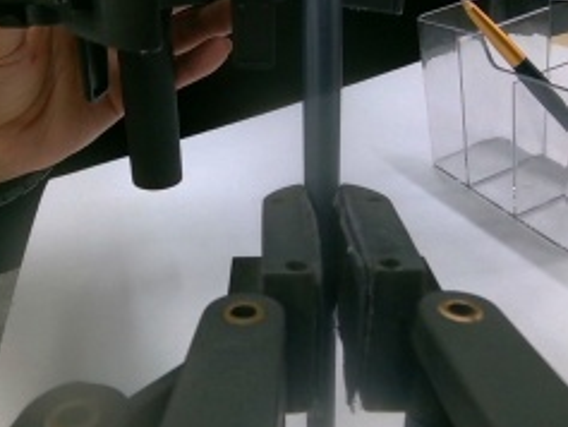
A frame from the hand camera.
- How far from the camera would you say the spot at <504, 310> is in m? Digits only.
= 0.236
- How much distance separates the camera from the brush located at <322, 65> in m? Digits only.
= 0.088
- What depth does the camera see the spot at <456, 58> at in m? Digits only.
= 0.280
- the depth at the spot at <3, 373> in m? Digits only.
= 0.281
- Work out which of the spot at <315, 106> and the spot at <53, 147> is closer to the camera.
= spot at <315, 106>
- Do you think the spot at <221, 22> or the spot at <334, 25> is closer to the camera?
= spot at <334, 25>
